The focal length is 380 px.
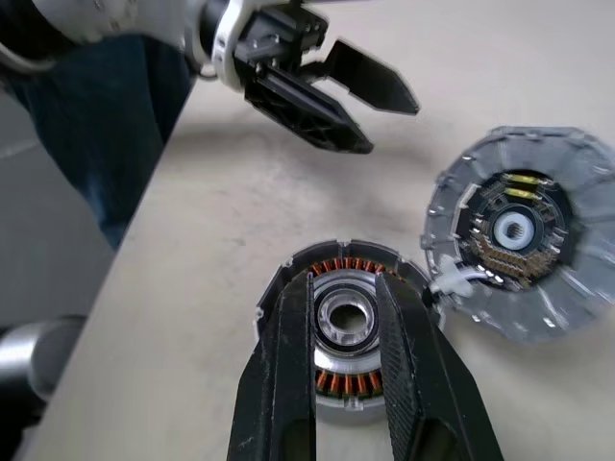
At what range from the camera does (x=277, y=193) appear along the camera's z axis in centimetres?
28.2

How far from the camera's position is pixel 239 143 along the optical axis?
1.080ft

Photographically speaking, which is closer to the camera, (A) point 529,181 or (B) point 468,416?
(B) point 468,416

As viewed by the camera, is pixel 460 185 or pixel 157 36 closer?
pixel 460 185

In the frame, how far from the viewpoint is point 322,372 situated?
16.8cm

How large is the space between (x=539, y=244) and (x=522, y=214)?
0.014 m

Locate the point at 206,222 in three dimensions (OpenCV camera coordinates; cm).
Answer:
(-6.9, -0.4, 26.7)

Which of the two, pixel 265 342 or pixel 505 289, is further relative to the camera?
pixel 505 289

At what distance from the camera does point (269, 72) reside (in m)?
0.216

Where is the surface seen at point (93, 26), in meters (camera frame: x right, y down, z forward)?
(-0.137, -0.131, 0.243)

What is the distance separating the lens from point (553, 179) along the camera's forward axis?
0.479 feet

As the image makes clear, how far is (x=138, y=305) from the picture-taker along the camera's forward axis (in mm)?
221

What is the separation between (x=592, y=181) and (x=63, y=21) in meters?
0.298

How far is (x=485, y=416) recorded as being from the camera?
6.1cm

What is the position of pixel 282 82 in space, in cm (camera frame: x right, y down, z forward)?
(-1.2, -8.2, 21.3)

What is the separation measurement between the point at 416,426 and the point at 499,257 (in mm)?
122

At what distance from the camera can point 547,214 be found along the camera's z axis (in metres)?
0.149

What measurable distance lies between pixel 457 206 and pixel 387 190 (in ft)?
0.321

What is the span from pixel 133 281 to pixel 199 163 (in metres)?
0.120

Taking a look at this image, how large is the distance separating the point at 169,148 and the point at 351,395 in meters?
0.263

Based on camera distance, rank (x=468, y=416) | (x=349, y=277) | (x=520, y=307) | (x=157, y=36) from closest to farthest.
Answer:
(x=468, y=416), (x=520, y=307), (x=349, y=277), (x=157, y=36)

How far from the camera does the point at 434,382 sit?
6.5 centimetres

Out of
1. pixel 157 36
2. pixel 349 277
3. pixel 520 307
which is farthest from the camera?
pixel 157 36
